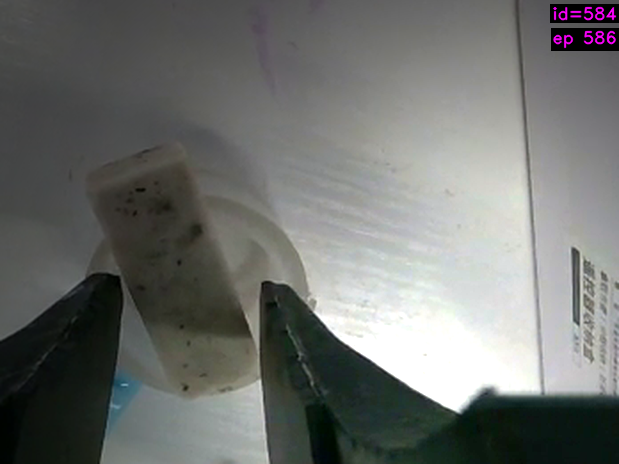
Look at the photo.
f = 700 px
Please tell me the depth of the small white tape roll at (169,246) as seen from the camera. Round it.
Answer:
About 14cm
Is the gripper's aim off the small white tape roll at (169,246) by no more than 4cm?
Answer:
Yes
